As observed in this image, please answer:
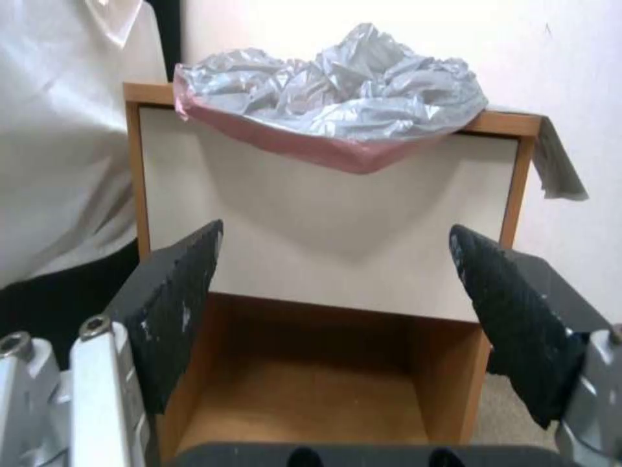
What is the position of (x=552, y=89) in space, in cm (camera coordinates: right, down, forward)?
(43.8, -19.1, 55.8)

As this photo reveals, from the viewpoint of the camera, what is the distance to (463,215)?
0.303 meters

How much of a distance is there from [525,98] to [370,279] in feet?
1.516

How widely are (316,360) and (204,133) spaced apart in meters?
0.415

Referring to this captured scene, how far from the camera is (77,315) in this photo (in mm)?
333

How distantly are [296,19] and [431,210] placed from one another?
417mm

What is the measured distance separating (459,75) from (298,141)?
0.508ft

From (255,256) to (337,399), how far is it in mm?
300

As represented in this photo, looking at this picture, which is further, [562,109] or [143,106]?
[562,109]

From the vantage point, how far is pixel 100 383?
6.6 cm

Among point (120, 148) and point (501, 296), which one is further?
point (120, 148)

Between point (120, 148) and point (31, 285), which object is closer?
point (31, 285)

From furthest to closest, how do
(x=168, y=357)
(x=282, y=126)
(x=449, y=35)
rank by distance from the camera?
(x=449, y=35)
(x=282, y=126)
(x=168, y=357)

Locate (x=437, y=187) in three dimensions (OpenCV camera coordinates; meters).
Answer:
(0.121, -0.031, 0.298)

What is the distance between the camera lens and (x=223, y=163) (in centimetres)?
31.3

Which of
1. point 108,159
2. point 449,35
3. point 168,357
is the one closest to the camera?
point 168,357

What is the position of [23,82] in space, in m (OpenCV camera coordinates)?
(-0.252, -0.097, 0.274)

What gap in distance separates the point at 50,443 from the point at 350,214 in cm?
26.5

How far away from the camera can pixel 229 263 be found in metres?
0.339

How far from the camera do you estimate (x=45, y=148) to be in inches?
11.35

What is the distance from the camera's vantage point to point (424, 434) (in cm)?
48.6

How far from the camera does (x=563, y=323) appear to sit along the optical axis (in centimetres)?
7.3

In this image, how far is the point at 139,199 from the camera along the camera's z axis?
33.4 cm
